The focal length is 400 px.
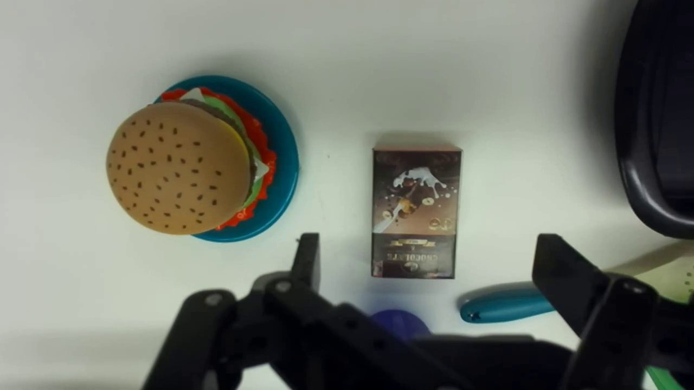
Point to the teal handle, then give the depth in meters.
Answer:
(504, 307), 0.239 meters

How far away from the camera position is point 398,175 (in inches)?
8.65

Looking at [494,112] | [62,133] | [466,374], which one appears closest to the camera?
[466,374]

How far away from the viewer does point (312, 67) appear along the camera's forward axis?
22.9 centimetres

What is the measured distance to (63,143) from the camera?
0.250 m

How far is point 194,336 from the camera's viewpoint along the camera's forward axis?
9.4 cm

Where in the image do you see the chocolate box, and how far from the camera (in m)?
[414, 211], 0.223 m

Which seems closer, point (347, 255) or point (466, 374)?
point (466, 374)

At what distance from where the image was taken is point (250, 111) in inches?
8.91

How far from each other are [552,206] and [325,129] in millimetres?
142

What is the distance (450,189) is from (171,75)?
0.578 feet

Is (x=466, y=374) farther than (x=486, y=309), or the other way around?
(x=486, y=309)

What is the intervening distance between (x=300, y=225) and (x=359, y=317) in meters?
0.159

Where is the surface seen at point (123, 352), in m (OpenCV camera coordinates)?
(-0.157, 0.109, 0.277)

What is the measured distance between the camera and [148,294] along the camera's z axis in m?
0.267

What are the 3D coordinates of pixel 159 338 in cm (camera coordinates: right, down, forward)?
(-13.0, 9.8, 27.3)

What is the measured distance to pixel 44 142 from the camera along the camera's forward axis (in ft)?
0.822

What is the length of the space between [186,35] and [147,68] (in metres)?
0.031

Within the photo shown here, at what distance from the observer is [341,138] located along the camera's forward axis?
0.236m
